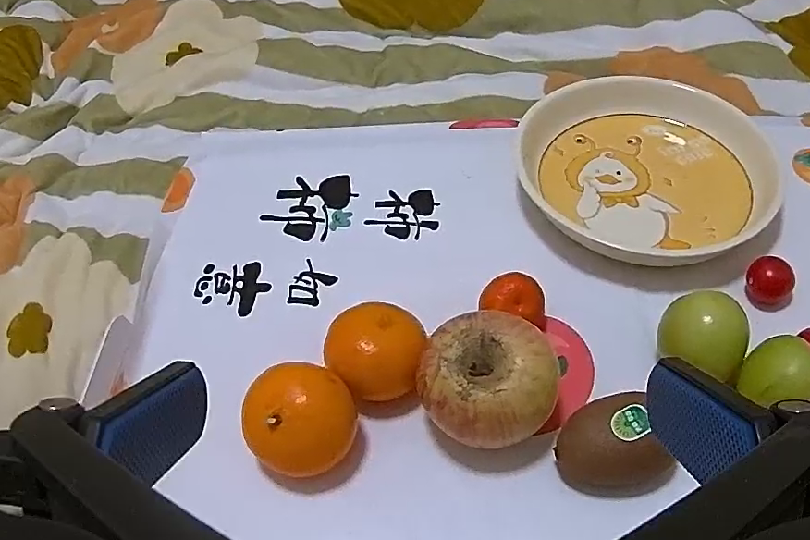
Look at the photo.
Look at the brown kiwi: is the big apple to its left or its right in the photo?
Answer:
left
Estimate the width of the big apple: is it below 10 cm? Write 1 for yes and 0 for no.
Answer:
1
